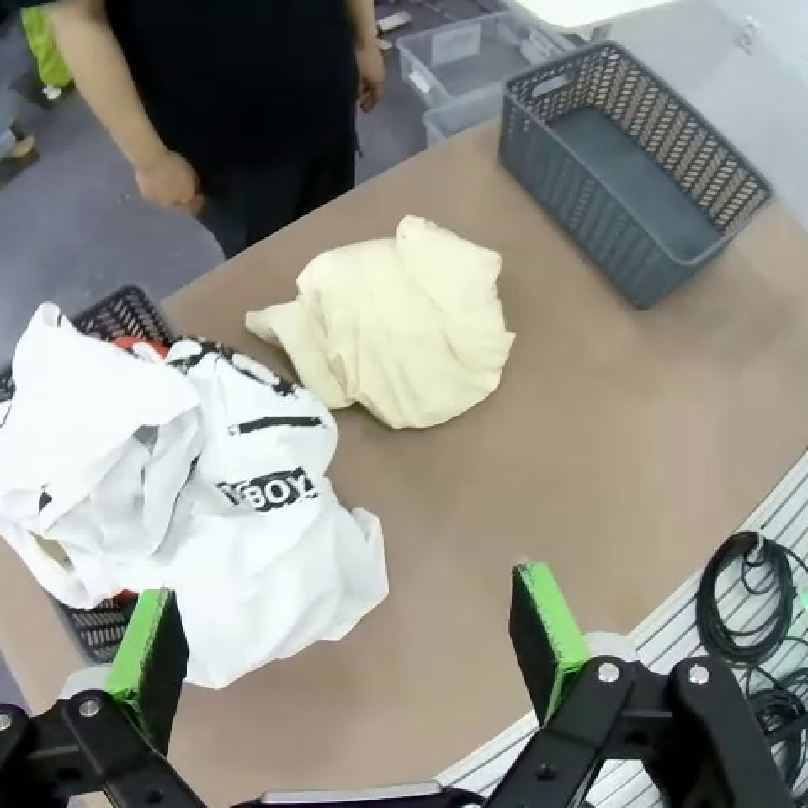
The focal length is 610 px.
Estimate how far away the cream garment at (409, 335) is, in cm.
62.8
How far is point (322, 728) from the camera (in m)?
0.533
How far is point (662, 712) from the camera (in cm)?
8.4
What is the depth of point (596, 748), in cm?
7.6
